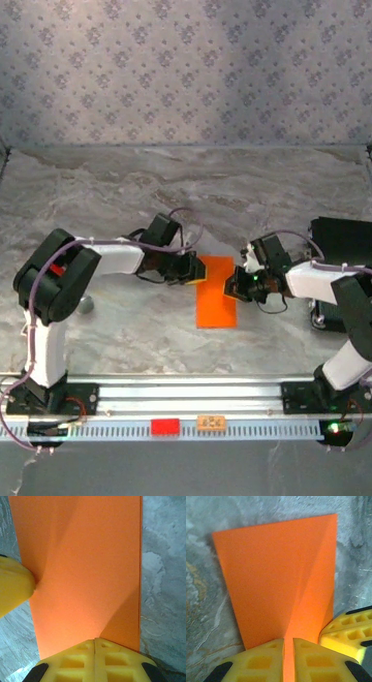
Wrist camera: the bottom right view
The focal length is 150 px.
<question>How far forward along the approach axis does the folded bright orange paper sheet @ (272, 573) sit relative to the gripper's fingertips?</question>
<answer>7 mm</answer>
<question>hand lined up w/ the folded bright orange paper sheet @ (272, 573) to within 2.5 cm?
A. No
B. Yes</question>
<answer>A. No</answer>
